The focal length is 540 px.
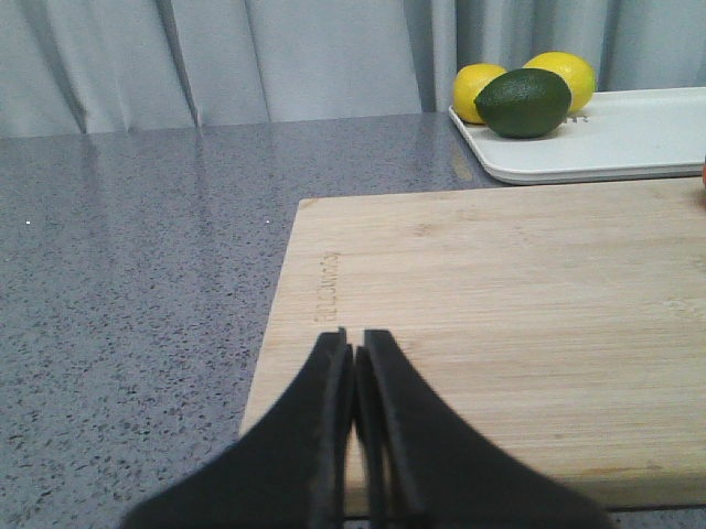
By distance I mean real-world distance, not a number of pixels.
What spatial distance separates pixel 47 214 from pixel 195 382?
0.272 metres

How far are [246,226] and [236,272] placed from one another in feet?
0.224

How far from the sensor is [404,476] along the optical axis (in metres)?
0.066

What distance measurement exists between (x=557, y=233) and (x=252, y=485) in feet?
0.897

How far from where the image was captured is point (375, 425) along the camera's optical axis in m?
0.093

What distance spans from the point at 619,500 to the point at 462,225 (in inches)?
7.13

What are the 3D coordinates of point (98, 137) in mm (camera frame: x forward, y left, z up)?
(644, 301, 121)

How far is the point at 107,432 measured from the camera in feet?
0.683

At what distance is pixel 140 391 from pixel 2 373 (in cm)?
7.1

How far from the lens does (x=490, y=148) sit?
50.2cm

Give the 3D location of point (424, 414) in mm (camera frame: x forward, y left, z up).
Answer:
(82, -11, -26)

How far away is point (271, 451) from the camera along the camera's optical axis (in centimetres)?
7.1

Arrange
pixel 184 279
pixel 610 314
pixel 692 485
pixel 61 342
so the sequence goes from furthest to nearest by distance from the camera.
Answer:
1. pixel 184 279
2. pixel 61 342
3. pixel 610 314
4. pixel 692 485

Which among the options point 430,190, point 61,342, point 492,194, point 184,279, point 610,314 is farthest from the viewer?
point 430,190

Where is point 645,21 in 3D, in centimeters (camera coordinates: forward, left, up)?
(64.9, -34.7, 26.0)

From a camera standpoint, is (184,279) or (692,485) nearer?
(692,485)

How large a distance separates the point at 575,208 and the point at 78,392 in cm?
28.4

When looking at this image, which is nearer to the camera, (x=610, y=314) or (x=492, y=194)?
(x=610, y=314)

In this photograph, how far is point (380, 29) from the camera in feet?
2.039

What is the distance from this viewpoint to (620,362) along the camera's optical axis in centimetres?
20.2

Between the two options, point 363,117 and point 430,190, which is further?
point 363,117

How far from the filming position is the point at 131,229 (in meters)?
0.388

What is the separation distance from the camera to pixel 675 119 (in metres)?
0.552
